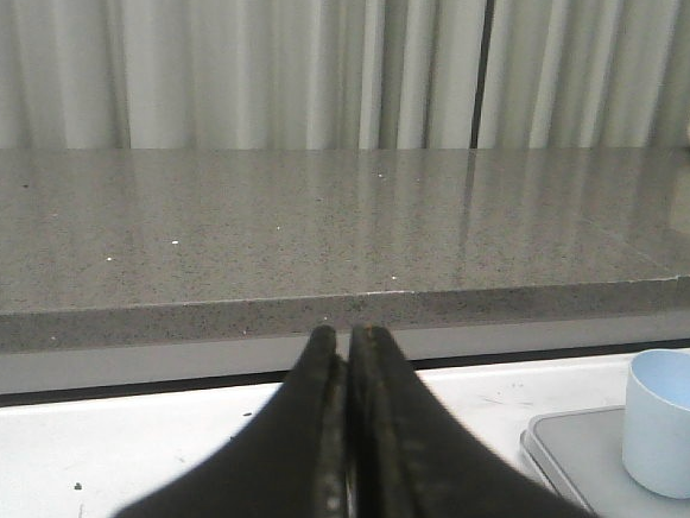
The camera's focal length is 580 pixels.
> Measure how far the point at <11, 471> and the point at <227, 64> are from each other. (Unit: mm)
777 millimeters
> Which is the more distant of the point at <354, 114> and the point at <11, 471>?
the point at <354, 114>
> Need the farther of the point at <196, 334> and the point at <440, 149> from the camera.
the point at <440, 149>
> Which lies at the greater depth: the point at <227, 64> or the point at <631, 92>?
the point at <631, 92>
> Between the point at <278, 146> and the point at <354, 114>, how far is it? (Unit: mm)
164 millimeters
